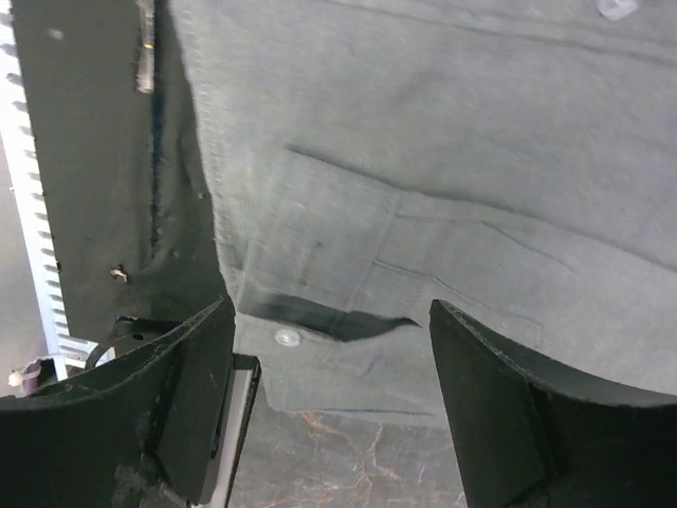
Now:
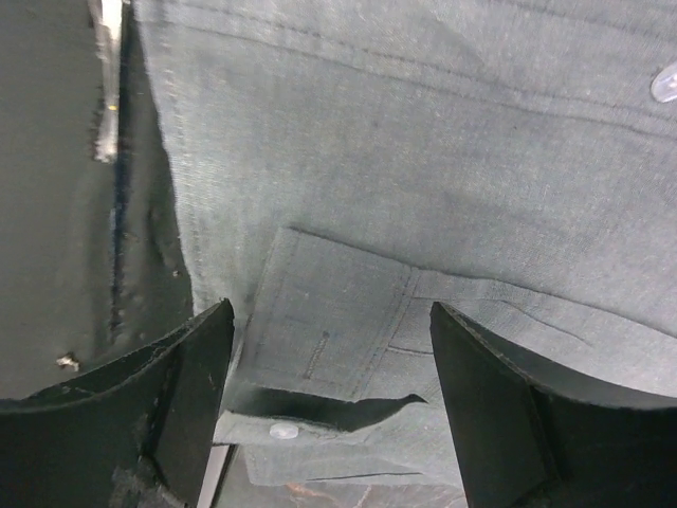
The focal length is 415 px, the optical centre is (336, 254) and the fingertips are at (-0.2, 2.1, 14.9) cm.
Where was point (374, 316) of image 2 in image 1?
[362, 231]
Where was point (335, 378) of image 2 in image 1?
[329, 286]
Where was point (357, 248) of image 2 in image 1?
[344, 168]
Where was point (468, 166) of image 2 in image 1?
[436, 89]
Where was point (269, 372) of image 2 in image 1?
[271, 275]
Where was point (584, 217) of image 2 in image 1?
[550, 136]
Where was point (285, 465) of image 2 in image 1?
[299, 389]
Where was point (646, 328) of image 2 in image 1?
[634, 257]
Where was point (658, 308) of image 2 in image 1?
[644, 235]
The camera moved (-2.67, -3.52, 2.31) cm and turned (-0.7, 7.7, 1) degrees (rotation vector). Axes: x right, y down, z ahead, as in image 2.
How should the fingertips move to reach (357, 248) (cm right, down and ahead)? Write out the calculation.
In image 1: (344, 168)
Lens distortion: small
Corrected for the turn = (344, 168) rotated by (0.7, -7.7, -1) degrees = (286, 162)
Disparity in y = 162 − 248 = -86 px
Pixels from centre = 162 − 254 = -92 px
Depth = (focal length × move down − pixels from centre × move ahead) ÷ disparity = (415 × (-3.52) − (-92) × 2.31) ÷ (-86) = (-1460.8 − (-212.52)) ÷ (-86) = -1248.28 ÷ (-86) = 14.5 cm
Right of the camera = (x − centre x) × depth ÷ focal length = (357 − 336) × 14.5 ÷ 415 = 0.7 cm
Down from the camera = (y − centre y) × depth ÷ focal length = (248 − 254) × 14.5 ÷ 415 = -0.2 cm
From the fingertips = (right, down, depth) − fingertips = (0.7, -0.2, 14.5) − (-0.2, 2.1, 14.9) = (0.9, -2.3, -0.4) cm
Is that point where the fingertips would close? maybe
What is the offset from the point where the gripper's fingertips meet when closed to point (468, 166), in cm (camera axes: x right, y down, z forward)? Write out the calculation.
In image 1: (436, 89)
Lens distortion: small
Corrected for the turn = (436, 89) rotated by (0.7, -7.7, -1) degrees = (376, 86)
Disparity in x = 376 − 468 = -92 px
Pixels from centre = 376 − 336 = 40 px
Depth = (focal length × move right − pixels from centre × move ahead) ÷ disparity = (415 × (-2.67) − 40 × 2.31) ÷ (-92) = (-1108.05 − 92.4) ÷ (-92) = -1200.45 ÷ (-92) = 13.0 cm
Right of the camera = (x − centre x) × depth ÷ focal length = (468 − 336) × 13.0 ÷ 415 = 4.1 cm
Down from the camera = (y − centre y) × depth ÷ focal length = (166 − 254) × 13.0 ÷ 415 = -2.8 cm
From the fingertips = (right, down, depth) − fingertips = (4.1, -2.8, 13.0) − (-0.2, 2.1, 14.9) = (4.3, -4.9, -1.9) cm
Is that point where the fingertips would close? no
